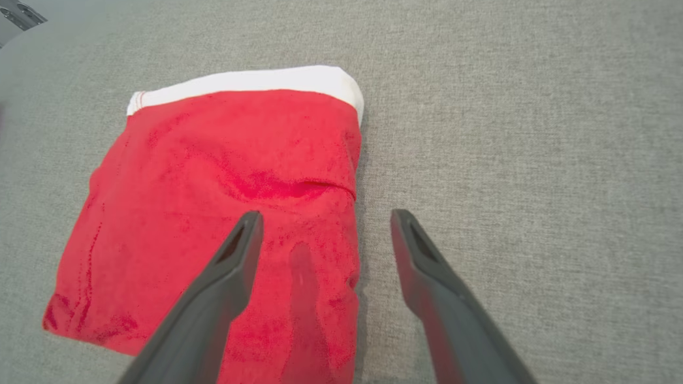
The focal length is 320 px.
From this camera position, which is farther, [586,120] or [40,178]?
[40,178]

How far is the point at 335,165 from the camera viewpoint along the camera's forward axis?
0.497 ft

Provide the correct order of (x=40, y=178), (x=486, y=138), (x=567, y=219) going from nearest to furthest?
(x=567, y=219) < (x=486, y=138) < (x=40, y=178)

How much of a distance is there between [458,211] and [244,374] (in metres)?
0.126

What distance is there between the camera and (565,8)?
200mm

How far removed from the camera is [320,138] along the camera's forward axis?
154 millimetres

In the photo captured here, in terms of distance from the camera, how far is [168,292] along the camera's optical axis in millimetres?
150

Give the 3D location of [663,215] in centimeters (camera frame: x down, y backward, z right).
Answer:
(1.1, -15.0, 14.4)

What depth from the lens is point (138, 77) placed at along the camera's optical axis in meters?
0.266

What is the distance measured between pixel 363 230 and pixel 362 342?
5.5cm

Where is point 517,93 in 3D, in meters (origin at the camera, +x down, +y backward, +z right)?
(-0.055, -0.185, 0.097)

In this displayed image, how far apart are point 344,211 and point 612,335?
124 millimetres

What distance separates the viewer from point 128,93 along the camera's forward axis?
0.854ft

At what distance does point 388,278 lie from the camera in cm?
16.5

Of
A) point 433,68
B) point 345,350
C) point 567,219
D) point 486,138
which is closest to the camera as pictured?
point 345,350

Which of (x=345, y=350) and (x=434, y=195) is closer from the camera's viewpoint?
(x=345, y=350)

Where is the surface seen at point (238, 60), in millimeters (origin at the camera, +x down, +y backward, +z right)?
(-102, -244, -80)

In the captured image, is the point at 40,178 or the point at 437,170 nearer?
the point at 437,170

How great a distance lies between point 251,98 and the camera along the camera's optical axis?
167mm

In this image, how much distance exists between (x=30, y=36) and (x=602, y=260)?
0.622m

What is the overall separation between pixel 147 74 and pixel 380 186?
228mm

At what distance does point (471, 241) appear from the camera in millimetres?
163

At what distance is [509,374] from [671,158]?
0.167 meters
